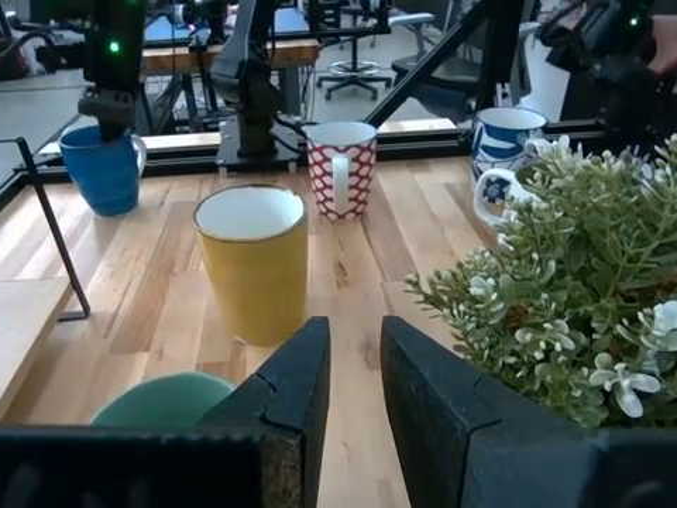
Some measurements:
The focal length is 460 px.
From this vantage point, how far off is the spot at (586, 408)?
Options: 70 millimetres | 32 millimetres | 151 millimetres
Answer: 151 millimetres
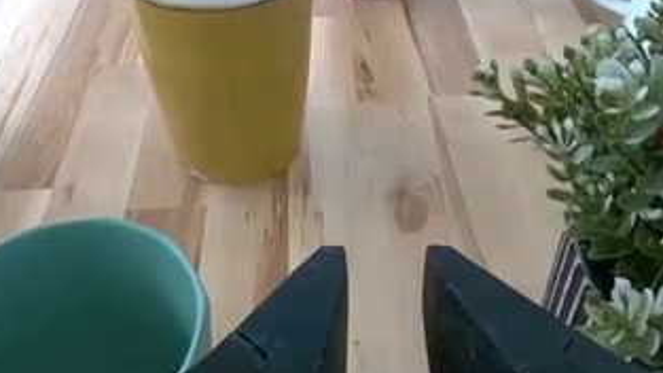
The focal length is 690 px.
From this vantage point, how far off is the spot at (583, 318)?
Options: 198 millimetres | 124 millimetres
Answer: 198 millimetres
